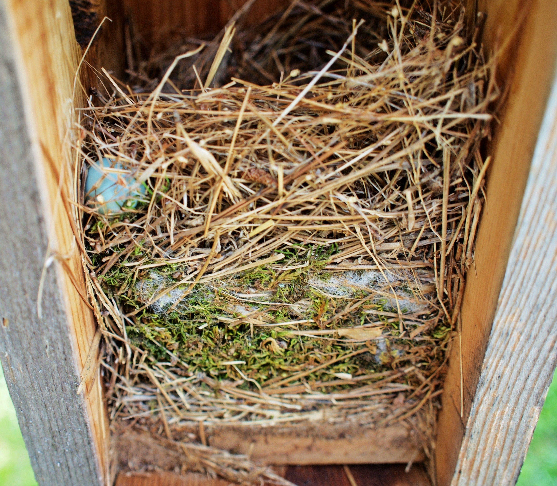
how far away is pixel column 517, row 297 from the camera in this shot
17 cm
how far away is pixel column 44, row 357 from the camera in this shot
18 cm
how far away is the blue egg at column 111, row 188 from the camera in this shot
19 cm
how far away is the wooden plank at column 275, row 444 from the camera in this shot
23 cm
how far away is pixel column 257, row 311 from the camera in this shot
20 cm
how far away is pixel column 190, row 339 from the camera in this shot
21 cm
